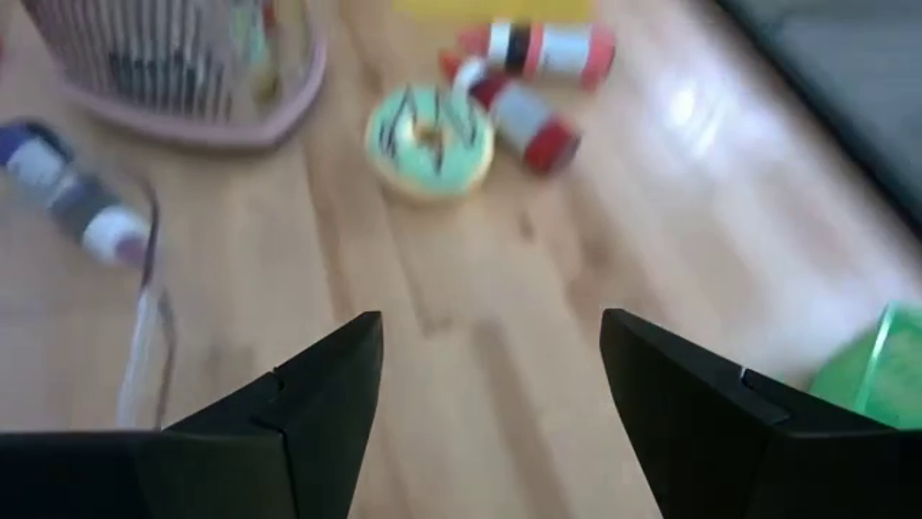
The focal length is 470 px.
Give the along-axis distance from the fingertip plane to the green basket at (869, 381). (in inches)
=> 3.3 inches.
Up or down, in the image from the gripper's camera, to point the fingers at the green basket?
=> Down.
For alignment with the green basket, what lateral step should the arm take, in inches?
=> Right: 7.1 inches.
